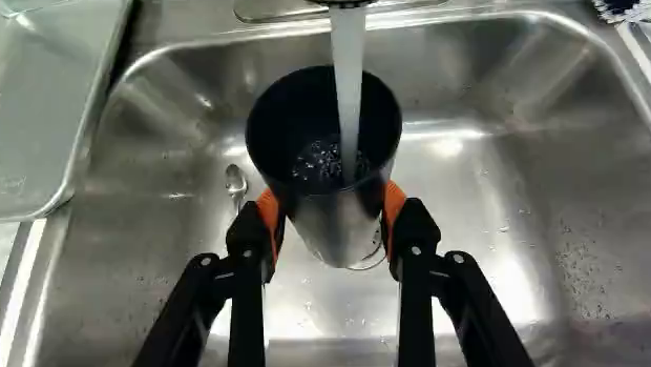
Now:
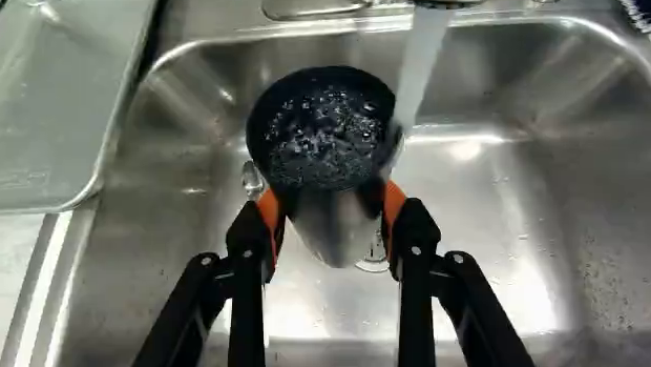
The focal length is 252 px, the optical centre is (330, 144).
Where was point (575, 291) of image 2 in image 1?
[555, 281]
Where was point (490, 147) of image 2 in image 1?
[471, 142]
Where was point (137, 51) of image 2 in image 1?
[108, 58]
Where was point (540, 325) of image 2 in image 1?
[522, 316]
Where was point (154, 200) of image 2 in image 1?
[132, 206]
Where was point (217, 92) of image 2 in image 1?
[195, 96]
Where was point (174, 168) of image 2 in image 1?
[152, 174]
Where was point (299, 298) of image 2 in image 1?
[285, 298]
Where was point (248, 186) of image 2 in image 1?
[231, 189]
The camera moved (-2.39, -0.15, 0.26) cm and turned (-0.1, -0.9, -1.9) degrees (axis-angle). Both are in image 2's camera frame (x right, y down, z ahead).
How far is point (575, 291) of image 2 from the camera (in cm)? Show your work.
In image 1: (555, 281)
Lens distortion: too large to triangulate
Depth ≈ 31.5 cm
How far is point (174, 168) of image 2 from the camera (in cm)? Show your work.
In image 1: (152, 174)
Lens distortion: small
With the camera's turn undone = (152, 174) rotated by (0.1, 0.9, 1.9) degrees = (157, 167)
Disparity in x = 157 − 174 = -17 px
Pixels from centre = 157 − 330 = -173 px
Depth = (focal length × move right − pixels from centre × move ahead) / disparity = (252 × (-2.39) − (-173) × 0.26) / (-17) = (-602.28 − (-44.98)) / (-17) = -557.3 / (-17) = 32.8 cm
